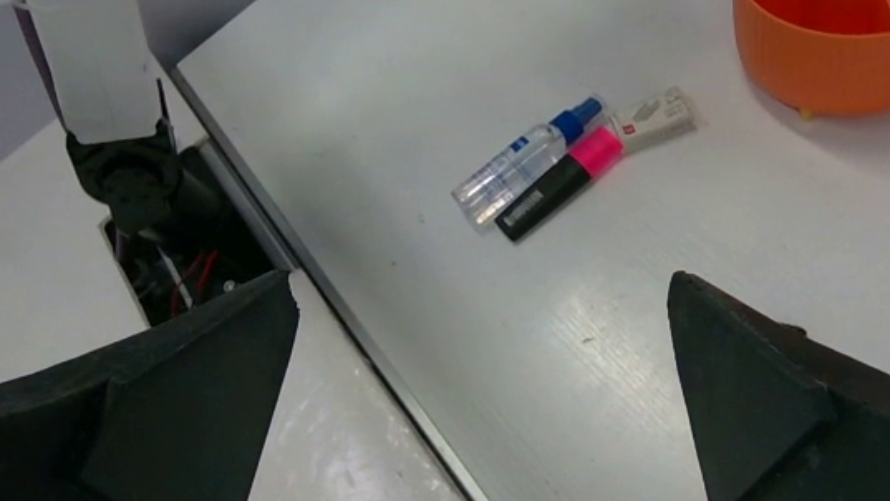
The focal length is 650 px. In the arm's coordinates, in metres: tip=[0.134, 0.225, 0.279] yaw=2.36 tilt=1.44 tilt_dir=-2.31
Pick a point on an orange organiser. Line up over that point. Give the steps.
Orange organiser: at (806, 34)
Going straight down, the gripper lands at: (650, 477)
Error right in the picture: about 0.126 m
Error up in the picture: about 0.211 m
Picture right, in the arm's axes = (cos(yaw), sin(yaw)) = (cos(2.36), sin(2.36)) = (-0.710, 0.704)
Picture up, in the arm's axes = (-sin(yaw), cos(yaw)) = (-0.704, -0.710)
Move = error right * picture right + error up * picture up = 0.126 * (-0.710, 0.704) + 0.211 * (-0.704, -0.710) = (-0.238, -0.061) m
Target = tip + move = (0.134, 0.225) + (-0.238, -0.061) = (-0.104, 0.164) m
Distance to move = sqrt((-0.238)^2 + (-0.061)^2) = 0.246 m
Lined up before the move (within 0.02 m)? 0.246 >= 0.02, so no
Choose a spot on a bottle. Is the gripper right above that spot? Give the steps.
Bottle: at (493, 188)
Going straight down, the gripper lands at: (650, 477)
Error right in the picture: about -0.086 m
Error up in the picture: about 0.195 m
Picture right, in the arm's axes = (cos(yaw), sin(yaw)) = (cos(2.36), sin(2.36)) = (-0.710, 0.704)
Picture up, in the arm's axes = (-sin(yaw), cos(yaw)) = (-0.704, -0.710)
Move = error right * picture right + error up * picture up = -0.086 * (-0.710, 0.704) + 0.195 * (-0.704, -0.710) = (-0.076, -0.199) m
Target = tip + move = (0.134, 0.225) + (-0.076, -0.199) = (0.058, 0.026) m
Distance to move = sqrt((-0.076)^2 + (-0.199)^2) = 0.213 m
Lined up (within 0.02 m)? 0.213 >= 0.02, so no
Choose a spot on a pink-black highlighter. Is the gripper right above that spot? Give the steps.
Pink-black highlighter: at (599, 150)
Going straight down, the gripper lands at: (650, 477)
Error right in the picture: about -0.010 m
Error up in the picture: about 0.217 m
Picture right, in the arm's axes = (cos(yaw), sin(yaw)) = (cos(2.36), sin(2.36)) = (-0.710, 0.704)
Picture up, in the arm's axes = (-sin(yaw), cos(yaw)) = (-0.704, -0.710)
Move = error right * picture right + error up * picture up = -0.010 * (-0.710, 0.704) + 0.217 * (-0.704, -0.710) = (-0.146, -0.161) m
Target = tip + move = (0.134, 0.225) + (-0.146, -0.161) = (-0.012, 0.064) m
Distance to move = sqrt((-0.146)^2 + (-0.161)^2) = 0.217 m
Lined up (within 0.02 m)? 0.217 >= 0.02, so no
